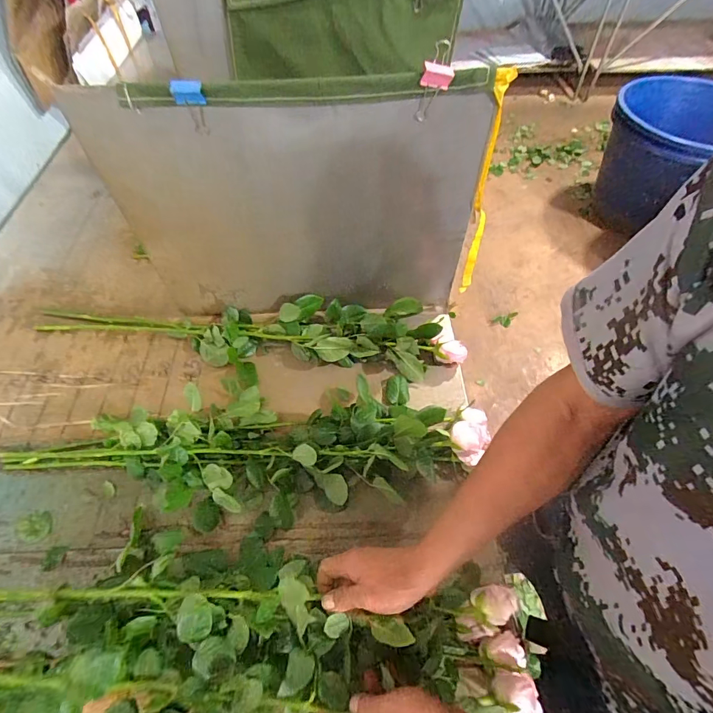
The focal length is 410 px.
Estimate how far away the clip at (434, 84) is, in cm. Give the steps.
Opposite edges: (444, 38), (423, 121)
Actual span ~ 9.4 cm
Span in the image = sqrt((444 - 423)**2 + (121 - 38)**2) = 86 px
Depth = focal length * actual span / span in the image = 410 * 9.4 / 86 = 44.8 cm
